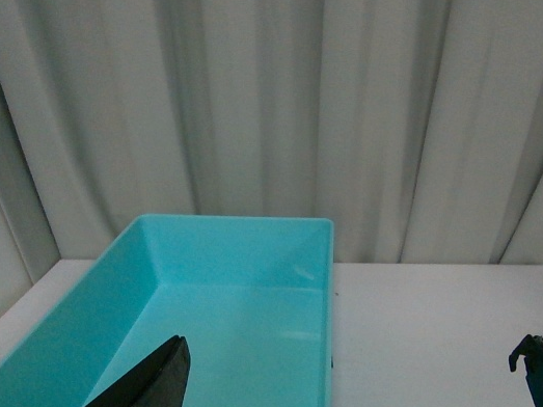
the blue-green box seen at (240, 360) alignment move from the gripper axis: left: 8.4 cm / down: 24.9 cm
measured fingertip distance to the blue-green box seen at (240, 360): 35.8 cm
